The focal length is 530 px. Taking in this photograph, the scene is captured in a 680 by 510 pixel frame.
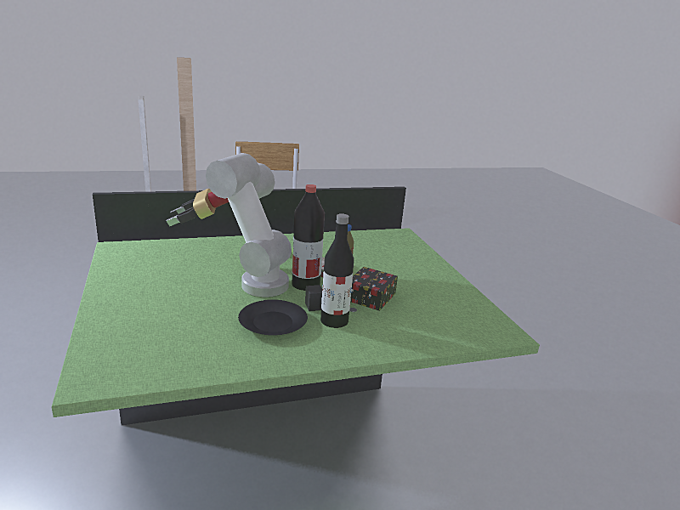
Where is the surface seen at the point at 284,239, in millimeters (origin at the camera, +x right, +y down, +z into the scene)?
(-162, -46, 1530)

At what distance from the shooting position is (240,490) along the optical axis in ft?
6.425

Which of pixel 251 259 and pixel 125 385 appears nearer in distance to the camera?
pixel 125 385

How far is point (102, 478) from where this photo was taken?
77.26 inches

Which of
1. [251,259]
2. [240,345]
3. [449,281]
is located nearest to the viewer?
[240,345]

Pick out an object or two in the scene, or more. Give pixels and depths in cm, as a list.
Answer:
- box (372, 288): 147.8 cm
- bottle (308, 240): 150.1 cm
- block (314, 297): 144.2 cm

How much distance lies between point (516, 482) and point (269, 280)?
1.357 m

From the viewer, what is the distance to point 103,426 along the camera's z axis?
2.207 metres

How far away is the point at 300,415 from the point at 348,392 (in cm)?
27.9

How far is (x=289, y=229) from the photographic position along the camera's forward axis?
2.074 m

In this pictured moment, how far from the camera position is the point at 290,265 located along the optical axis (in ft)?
5.633

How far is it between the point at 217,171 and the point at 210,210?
191 millimetres

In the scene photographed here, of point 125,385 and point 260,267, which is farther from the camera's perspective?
point 260,267

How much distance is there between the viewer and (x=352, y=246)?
163.6cm

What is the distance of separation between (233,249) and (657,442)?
6.774 feet

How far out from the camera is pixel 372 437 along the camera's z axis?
2261mm

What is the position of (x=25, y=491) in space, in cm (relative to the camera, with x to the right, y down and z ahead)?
(-112.9, 85.1, 188.8)

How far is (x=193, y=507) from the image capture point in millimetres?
1877
